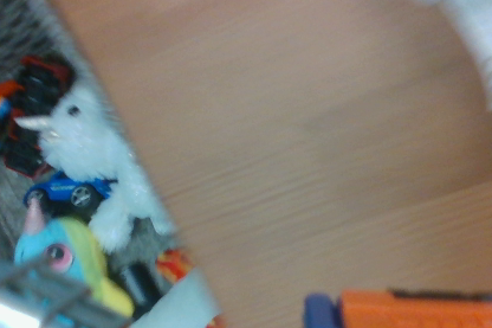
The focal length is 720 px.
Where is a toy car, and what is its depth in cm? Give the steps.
Position in the image: (60, 191)
Endpoints: (31, 188), (102, 199)
Size in pixels = √((102 − 31)² + (199 − 188)²) = 72 px
Real size ≈ 7.9 cm
Depth = focal length × real size ÷ size in pixels = 720 × 7.9 ÷ 72 = 79.0 cm
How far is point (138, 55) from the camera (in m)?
0.281
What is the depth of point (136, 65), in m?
0.283
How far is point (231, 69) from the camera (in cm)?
27.3
